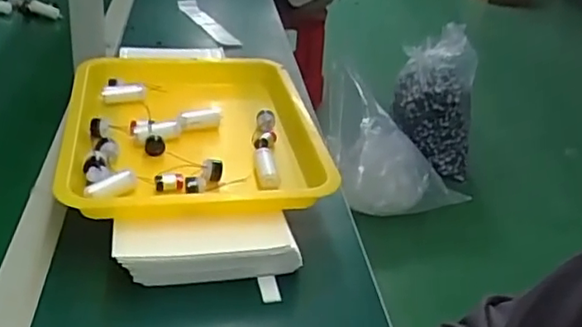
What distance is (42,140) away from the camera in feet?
4.88

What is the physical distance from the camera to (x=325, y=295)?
0.57m

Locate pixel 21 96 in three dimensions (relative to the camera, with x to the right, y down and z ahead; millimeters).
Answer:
(-604, -151, 1364)

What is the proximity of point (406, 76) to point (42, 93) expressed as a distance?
1.38 m

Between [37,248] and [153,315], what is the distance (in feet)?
0.51

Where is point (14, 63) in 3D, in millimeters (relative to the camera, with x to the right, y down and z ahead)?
(-587, -213, 1292)

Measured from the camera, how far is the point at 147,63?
779 millimetres

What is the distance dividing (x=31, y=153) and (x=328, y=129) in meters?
1.04

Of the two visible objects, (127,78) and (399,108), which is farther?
(399,108)

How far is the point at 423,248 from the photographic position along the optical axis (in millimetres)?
2029

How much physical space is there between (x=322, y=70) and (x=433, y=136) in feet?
1.93

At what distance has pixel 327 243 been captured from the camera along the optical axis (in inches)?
24.22

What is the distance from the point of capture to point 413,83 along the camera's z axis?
7.320 ft

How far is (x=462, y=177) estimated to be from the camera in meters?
2.31

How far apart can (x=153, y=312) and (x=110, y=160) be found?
0.594 ft

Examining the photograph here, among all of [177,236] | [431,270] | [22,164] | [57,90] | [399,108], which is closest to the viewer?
[177,236]

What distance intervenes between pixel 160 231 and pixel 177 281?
4.6 centimetres

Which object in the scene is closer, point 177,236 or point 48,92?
point 177,236

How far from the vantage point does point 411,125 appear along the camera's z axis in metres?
2.24

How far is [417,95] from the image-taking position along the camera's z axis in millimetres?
2184

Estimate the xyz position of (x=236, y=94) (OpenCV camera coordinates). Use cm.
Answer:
(-7.4, -9.4, 83.2)

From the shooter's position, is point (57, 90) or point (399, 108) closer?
point (57, 90)

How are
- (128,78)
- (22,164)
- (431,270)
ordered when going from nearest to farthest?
(128,78), (22,164), (431,270)
